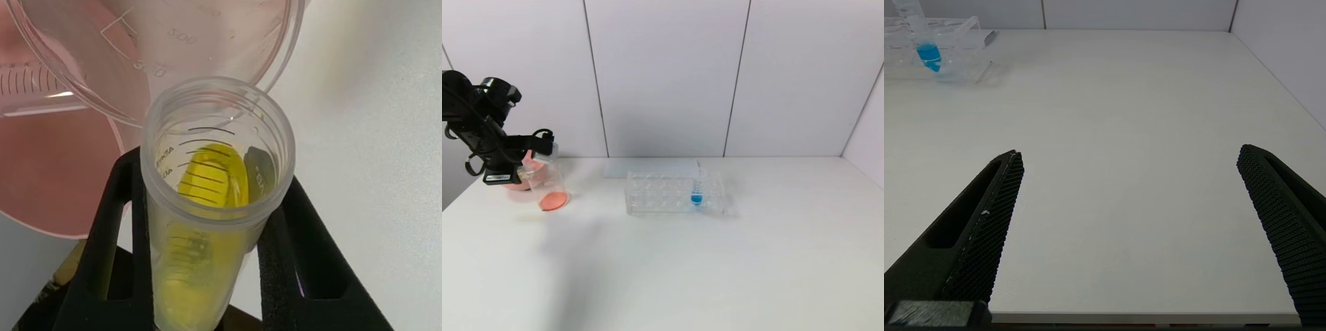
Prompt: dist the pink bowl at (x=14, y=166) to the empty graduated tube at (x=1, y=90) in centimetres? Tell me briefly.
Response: About 6.1 cm, straight-line.

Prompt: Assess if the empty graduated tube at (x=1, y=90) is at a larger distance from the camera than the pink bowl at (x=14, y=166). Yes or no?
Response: No.

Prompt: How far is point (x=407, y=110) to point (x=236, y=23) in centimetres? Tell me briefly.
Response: About 8.7 cm apart.

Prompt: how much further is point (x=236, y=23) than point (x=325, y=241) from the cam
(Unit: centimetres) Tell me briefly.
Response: Roughly 11.7 cm farther from the camera.

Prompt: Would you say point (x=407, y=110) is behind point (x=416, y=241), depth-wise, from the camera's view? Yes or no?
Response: No.

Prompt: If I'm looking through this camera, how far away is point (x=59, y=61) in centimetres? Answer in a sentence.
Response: The depth is 13.0 cm.

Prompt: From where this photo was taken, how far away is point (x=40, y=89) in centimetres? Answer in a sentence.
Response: It's roughly 22.4 cm from the lens.

